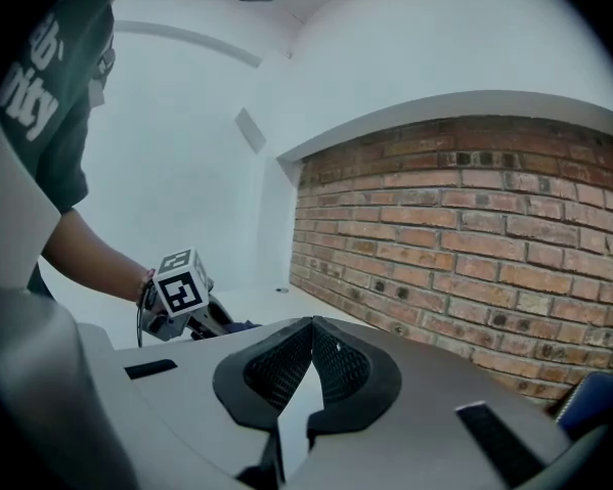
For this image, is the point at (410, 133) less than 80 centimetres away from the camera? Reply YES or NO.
YES.
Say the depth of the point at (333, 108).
Around 44.4 centimetres.
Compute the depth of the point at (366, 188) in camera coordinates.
Around 52.4 centimetres.
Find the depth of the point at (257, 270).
Around 76.9 centimetres.
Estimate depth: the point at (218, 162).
Around 69.5 centimetres.
